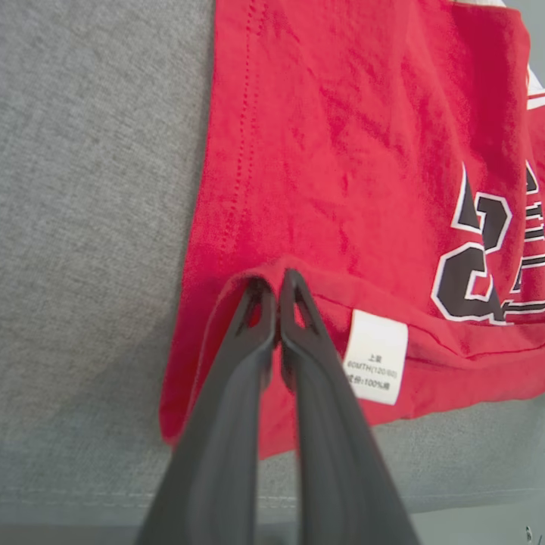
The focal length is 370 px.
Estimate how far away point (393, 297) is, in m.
0.16
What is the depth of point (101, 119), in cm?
10.1
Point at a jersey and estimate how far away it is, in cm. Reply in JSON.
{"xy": [339, 151], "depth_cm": 15.0}
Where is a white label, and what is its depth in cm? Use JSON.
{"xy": [375, 366], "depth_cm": 14.0}
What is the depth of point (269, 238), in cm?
13.2
